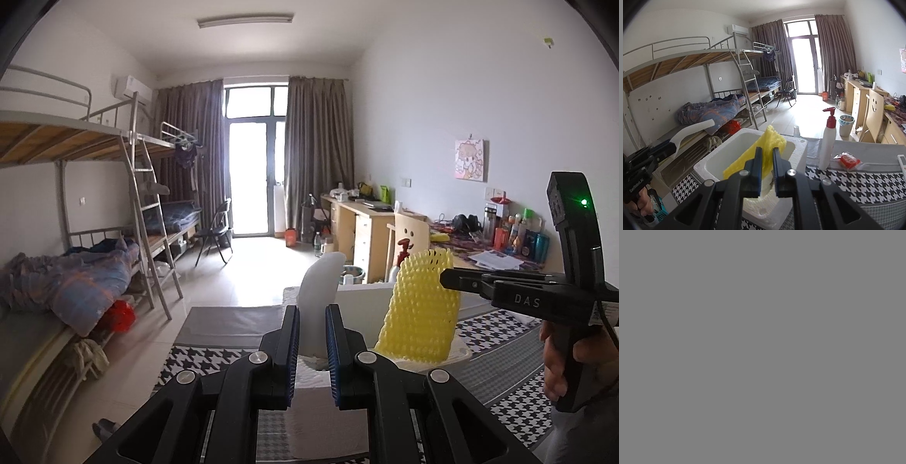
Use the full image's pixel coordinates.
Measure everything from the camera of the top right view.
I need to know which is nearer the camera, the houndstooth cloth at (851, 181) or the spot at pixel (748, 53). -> the houndstooth cloth at (851, 181)
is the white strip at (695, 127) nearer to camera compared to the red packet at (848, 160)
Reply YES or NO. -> YES
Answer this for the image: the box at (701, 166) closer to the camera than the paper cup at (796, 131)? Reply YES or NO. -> YES
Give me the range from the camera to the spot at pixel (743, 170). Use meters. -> 0.079 meters
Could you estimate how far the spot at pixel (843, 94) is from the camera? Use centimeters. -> 233.7 centimeters
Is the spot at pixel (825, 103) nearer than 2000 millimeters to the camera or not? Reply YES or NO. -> NO
